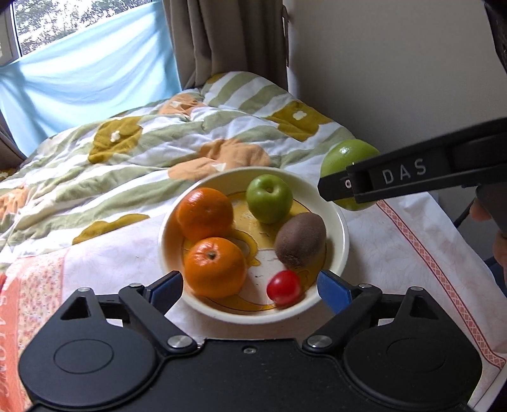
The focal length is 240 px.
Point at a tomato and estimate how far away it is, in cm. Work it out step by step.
Position in the image: (284, 287)
Edge pixels: (270, 299), (300, 279)
Size in pixels = √((300 − 270)² + (299 − 279)²) = 36 px
Actual size ≈ 3.3 cm
Depth = focal length × actual size ÷ size in pixels = 240 × 3.3 ÷ 36 = 22.0 cm
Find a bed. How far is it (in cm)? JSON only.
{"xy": [165, 152], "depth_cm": 69.7}
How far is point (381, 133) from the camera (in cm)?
79.6
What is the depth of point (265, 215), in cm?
25.9
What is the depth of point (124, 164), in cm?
70.0
